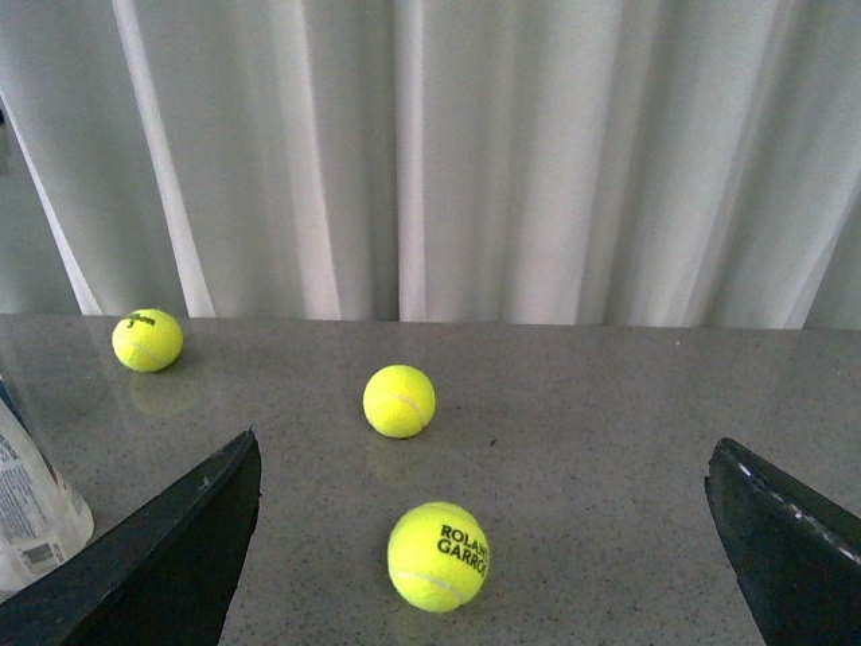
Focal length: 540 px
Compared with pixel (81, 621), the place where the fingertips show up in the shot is higher.
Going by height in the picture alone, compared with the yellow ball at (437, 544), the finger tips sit higher.
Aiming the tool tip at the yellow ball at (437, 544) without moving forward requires 0.4 centimeters to the left and 21.2 centimeters down.
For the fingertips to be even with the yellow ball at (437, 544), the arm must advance 14.5 centimeters.
